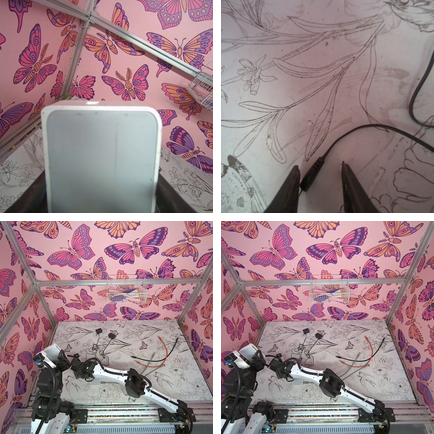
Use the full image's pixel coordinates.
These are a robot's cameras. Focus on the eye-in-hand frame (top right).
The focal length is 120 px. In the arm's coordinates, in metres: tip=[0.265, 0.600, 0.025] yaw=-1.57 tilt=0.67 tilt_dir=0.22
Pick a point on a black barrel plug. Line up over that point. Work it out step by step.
Black barrel plug: at (308, 181)
Going straight down, the gripper lands at: (319, 171)
Gap right in the image ≈ -0.009 m
Gap up in the image ≈ -0.008 m
Image right, in the arm's axes = (cos(yaw), sin(yaw)) = (cos(-1.57), sin(-1.57)) = (0.001, -1.000)
Image up, in the arm's axes = (-sin(yaw), cos(yaw)) = (1.000, 0.001)
Move = gap right · image right + gap up · image up = -0.009 · (0.001, -1.000) + (-0.008) · (1.000, 0.001) = (-0.008, 0.009) m
New position = tip + move = (0.265, 0.600) + (-0.008, 0.009) = (0.257, 0.609) m
Length of the move = √((-0.008)² + 0.009²) = 0.012 m
Lined up before the move (within 0.02 m)? 0.012 < 0.02, so yes
